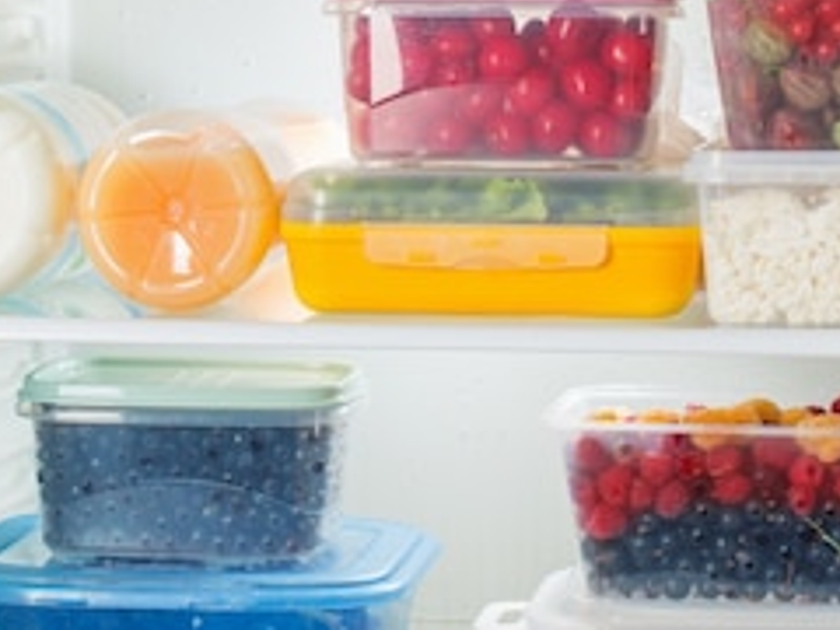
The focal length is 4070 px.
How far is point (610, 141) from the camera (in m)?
1.760
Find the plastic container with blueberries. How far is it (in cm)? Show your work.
Location: (187, 456)
Edges: (36, 460), (341, 456)
Size in the image = √((341 − 36)² + (460 − 456)²) = 305 px
True size ≈ 13.6 cm
Distance = focal length × true size ÷ size in the image = 4070 × 13.6 ÷ 305 = 181.5 cm
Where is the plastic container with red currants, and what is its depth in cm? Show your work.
Location: (502, 68)
Edges: (341, 64), (659, 71)
Size in the image = √((659 − 341)² + (71 − 64)²) = 318 px
True size ≈ 13.8 cm
Distance = focal length × true size ÷ size in the image = 4070 × 13.8 ÷ 318 = 176.6 cm
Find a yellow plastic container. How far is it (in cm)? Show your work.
Location: (491, 243)
Edges: (281, 236), (701, 250)
Size in the image = √((701 − 281)² + (250 − 236)²) = 420 px
True size ≈ 18.1 cm
Distance = focal length × true size ÷ size in the image = 4070 × 18.1 ÷ 420 = 175.4 cm
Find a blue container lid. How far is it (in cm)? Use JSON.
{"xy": [176, 586], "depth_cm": 179.0}
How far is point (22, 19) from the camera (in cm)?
201.5
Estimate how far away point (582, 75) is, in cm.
175.6
